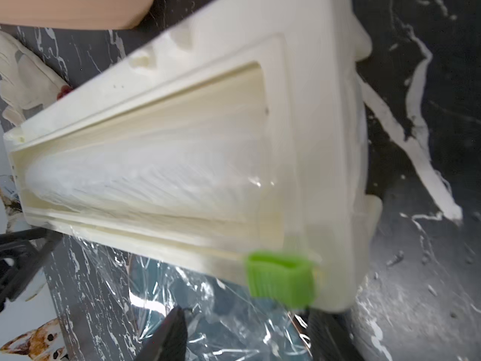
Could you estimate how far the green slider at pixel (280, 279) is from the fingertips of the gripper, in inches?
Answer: Estimated at 1.2 in.
